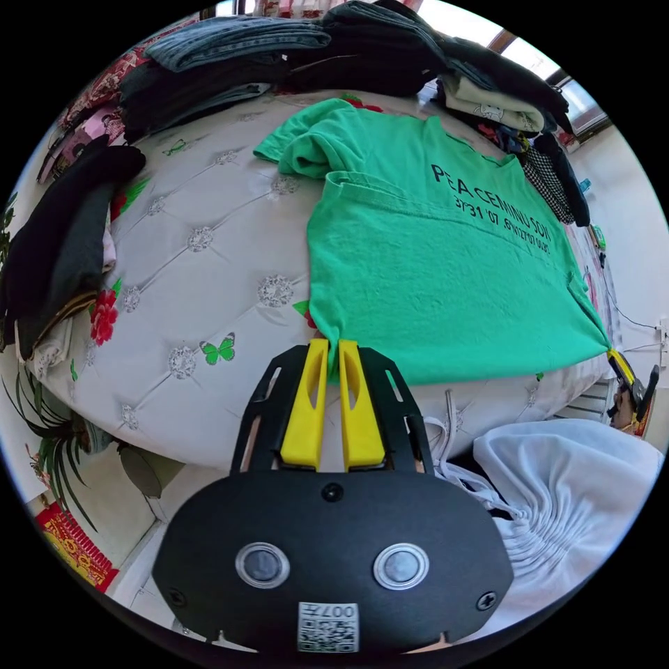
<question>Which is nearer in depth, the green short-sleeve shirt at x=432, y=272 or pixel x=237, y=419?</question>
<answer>Pixel x=237, y=419</answer>
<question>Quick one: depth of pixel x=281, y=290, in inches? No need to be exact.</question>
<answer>Approximately 9 inches</answer>
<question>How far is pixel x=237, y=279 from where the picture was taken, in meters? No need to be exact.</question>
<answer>Approximately 0.22 meters</answer>
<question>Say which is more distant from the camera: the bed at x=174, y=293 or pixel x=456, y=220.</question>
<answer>Pixel x=456, y=220</answer>
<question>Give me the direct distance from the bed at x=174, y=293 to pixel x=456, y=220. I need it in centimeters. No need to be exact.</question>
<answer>Approximately 45 centimeters</answer>
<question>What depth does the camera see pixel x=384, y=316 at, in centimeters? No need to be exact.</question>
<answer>Approximately 24 centimeters</answer>
